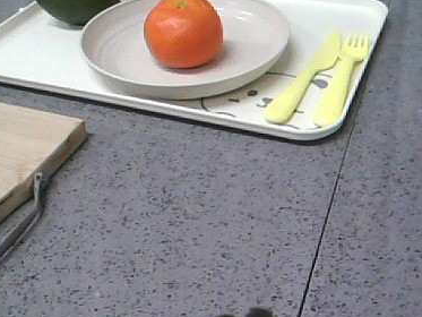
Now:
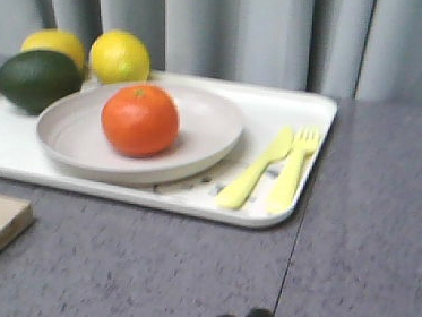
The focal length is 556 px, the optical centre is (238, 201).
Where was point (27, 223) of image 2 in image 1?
[82, 139]
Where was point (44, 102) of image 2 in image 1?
[85, 14]
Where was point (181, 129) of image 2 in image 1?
[225, 40]
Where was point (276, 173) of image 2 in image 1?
[324, 84]
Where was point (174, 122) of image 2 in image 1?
[218, 34]
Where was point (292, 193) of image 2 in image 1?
[341, 104]
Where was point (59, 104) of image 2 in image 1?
[100, 16]
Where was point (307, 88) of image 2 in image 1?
out of view
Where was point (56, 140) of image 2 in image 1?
[100, 55]
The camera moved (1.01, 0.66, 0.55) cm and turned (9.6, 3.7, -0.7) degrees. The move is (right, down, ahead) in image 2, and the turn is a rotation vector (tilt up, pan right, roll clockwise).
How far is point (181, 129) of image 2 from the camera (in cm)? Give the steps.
Match in image 1: (225, 40)
Lens distortion: small
Corrected for the turn = (225, 40) rotated by (-9.6, -3.7, 0.7) degrees = (191, 136)
Shift in x = 191 − 181 = 10 px
Pixels from centre = 191 − 238 = -47 px
Depth = (focal length × move right − pixels from centre × move ahead) / shift = (556 × 1.01 − (-47) × 0.55) / 10 = (561.56 − (-25.85)) / 10 = 587.41 / 10 = 58.7 cm
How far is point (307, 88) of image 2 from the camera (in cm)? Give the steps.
Match in image 1: out of view, so can't triangulate
Depth ≈ 73.7 cm
